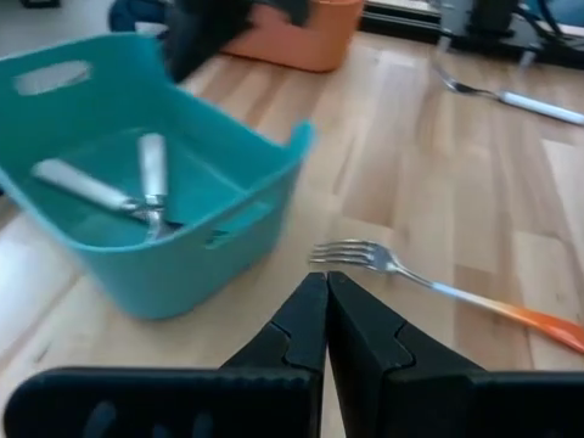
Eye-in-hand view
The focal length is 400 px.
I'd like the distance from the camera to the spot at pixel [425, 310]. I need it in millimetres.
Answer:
237mm.
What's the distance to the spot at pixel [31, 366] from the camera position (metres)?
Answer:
0.196m.
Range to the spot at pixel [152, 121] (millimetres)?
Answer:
323mm.
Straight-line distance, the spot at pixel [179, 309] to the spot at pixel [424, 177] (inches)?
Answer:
8.8in.
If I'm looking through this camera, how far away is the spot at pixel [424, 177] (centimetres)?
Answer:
33.0cm.
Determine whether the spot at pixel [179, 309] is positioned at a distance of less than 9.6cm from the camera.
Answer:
No.
